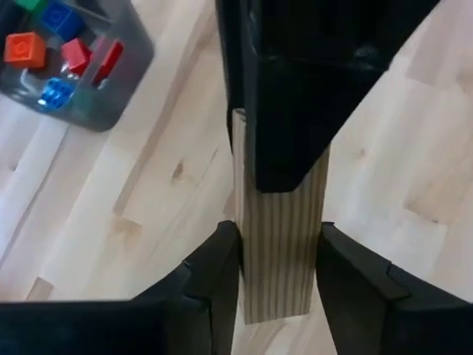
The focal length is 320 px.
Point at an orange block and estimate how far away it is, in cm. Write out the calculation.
Position in the image: (26, 47)
Edges: (25, 33), (25, 67)
Apparent size = 67 - 33 = 34 px
Physical size: about 3.8 cm
Distance = focal length * physical size / apparent size = 320 * 3.8 / 34 = 35.8 cm
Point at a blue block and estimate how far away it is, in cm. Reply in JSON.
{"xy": [61, 19], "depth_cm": 35.4}
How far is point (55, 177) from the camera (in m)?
0.35
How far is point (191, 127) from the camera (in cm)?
33.9
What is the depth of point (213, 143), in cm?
33.3
